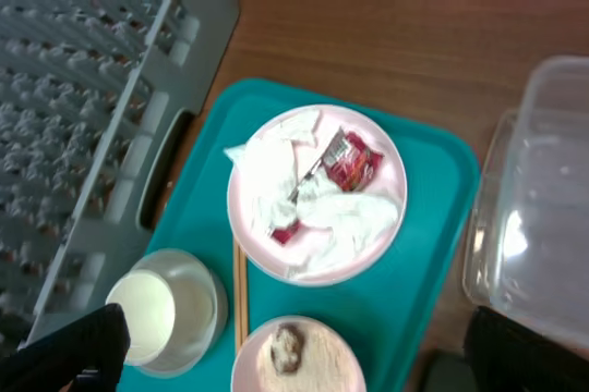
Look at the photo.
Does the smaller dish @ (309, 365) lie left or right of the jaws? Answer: Pretty sure it's right.
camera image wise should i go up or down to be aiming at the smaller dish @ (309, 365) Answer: Go down to aim at the smaller dish @ (309, 365).
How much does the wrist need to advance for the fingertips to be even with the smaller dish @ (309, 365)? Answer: About 15.6 centimeters along the axis.
